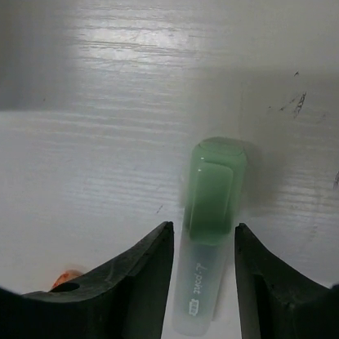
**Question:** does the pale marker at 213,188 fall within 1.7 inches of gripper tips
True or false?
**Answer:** true

